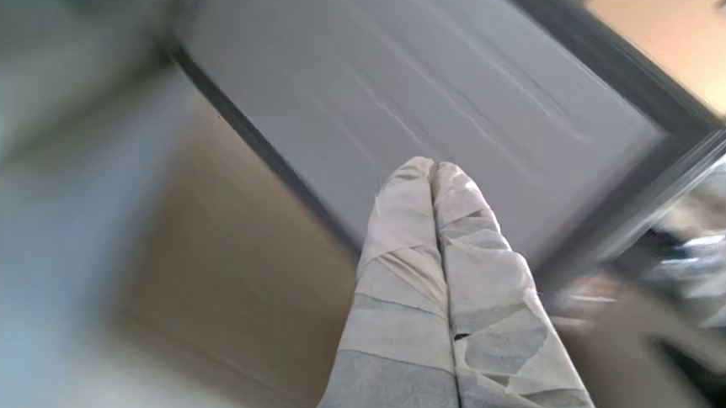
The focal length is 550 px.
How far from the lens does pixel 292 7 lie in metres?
0.697

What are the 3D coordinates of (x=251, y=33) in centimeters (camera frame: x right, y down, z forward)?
(-14.5, -22.4, 72.8)

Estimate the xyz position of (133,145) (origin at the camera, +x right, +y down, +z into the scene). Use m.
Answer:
(-0.302, -0.078, 0.739)

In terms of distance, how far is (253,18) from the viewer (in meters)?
0.718

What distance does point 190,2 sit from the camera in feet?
2.395

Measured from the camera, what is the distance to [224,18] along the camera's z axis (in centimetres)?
72.6

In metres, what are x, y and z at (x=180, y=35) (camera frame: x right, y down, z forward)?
(-0.247, -0.229, 0.758)

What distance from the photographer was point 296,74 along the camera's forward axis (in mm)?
737

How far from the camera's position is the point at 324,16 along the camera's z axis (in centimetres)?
68.9

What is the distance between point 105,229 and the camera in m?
0.783

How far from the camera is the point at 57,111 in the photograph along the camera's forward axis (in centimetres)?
65.3

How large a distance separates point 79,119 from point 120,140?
0.167 feet

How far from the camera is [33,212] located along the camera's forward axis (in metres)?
0.583
